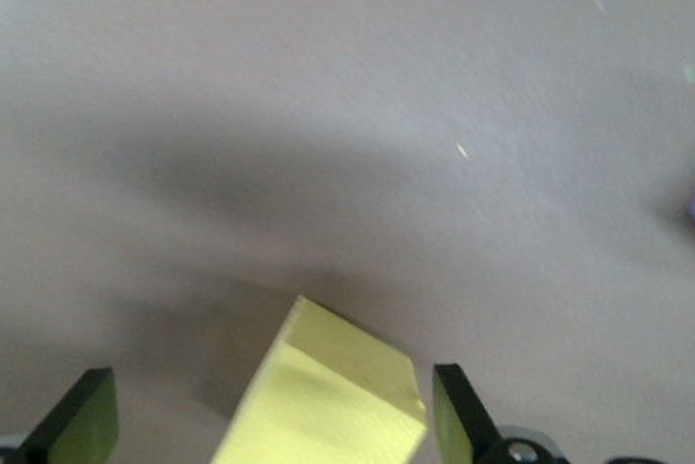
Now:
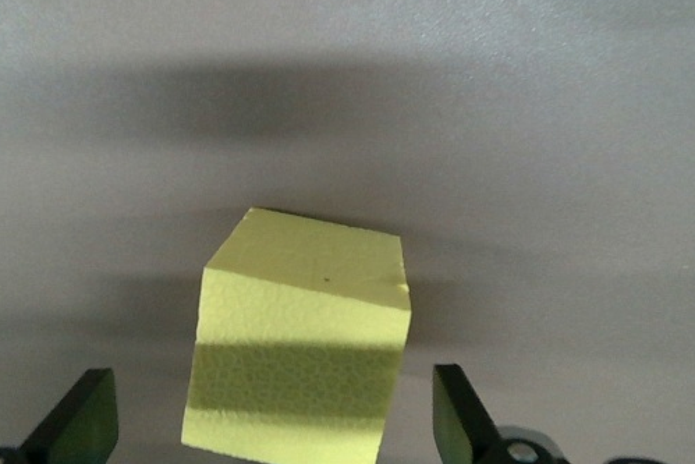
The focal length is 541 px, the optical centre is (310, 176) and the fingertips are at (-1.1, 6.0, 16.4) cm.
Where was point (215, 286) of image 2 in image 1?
[285, 357]
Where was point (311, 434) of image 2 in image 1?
out of view
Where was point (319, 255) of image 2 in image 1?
[357, 356]
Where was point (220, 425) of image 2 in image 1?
out of view
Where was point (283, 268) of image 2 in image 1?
[335, 359]
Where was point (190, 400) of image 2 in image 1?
[226, 443]
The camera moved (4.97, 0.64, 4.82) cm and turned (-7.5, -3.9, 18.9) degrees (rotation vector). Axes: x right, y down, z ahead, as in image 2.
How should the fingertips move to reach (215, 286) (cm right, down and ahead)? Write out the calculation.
In image 1: (285, 357)
Lens distortion: small
Corrected for the turn = (285, 357) rotated by (7.5, 3.9, -18.9) degrees = (368, 275)
Parallax in x = 368 - 215 = 153 px
Pixels from centre = 368 - 310 = 58 px
Depth = (focal length * move right - pixels from centre * move ahead) / parallax = (541 * 4.97 - 58 * 4.82) / 153 = (2688.77 - 279.56) / 153 = 2409.21 / 153 = 15.7 cm
Right of the camera = (x - centre x) * depth / focal length = (215 - 310) * 15.7 / 541 = -2.8 cm
Down from the camera = (y - centre y) * depth / focal length = (286 - 176) * 15.7 / 541 = 3.2 cm
Offset = (right, down, depth) - fingertips = (-2.8, 3.2, 15.7) - (-1.1, 6.0, 16.4) = (-1.7, -2.8, -0.7) cm
Between the fingers? no
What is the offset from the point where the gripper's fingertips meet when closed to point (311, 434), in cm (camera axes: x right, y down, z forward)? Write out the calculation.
In image 1: out of view, so can't triangulate
Depth by eye: about 16.1 cm
Right of the camera = (x - centre x) * depth / focal length = (311 - 310) * 16.1 / 541 = 0.0 cm
Down from the camera = (y - centre y) * depth / focal length = (434 - 176) * 16.1 / 541 = 7.7 cm
Offset = (right, down, depth) - fingertips = (0.0, 7.7, 16.1) - (-1.1, 6.0, 16.4) = (1.1, 1.7, -0.3) cm
Between the fingers? maybe
